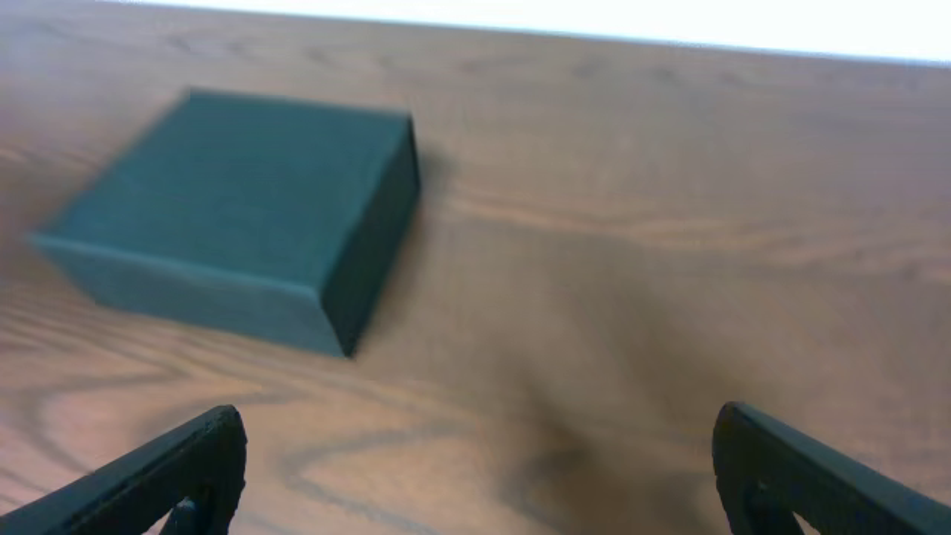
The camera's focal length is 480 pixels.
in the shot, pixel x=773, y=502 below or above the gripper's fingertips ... below
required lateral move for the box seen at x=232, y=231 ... left
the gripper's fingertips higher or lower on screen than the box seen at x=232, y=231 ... lower
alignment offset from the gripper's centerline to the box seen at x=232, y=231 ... 15.0 cm to the left; 3.4 cm down
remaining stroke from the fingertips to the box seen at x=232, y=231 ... 20.8 cm
